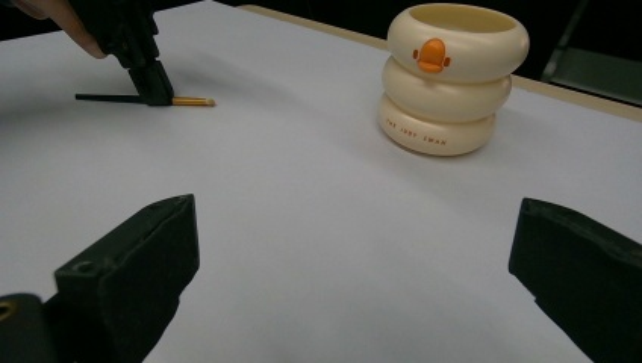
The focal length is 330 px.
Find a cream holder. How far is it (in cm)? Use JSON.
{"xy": [456, 41], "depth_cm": 21.6}
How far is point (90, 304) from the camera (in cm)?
5.5
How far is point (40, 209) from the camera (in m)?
0.228
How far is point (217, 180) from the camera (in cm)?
25.1
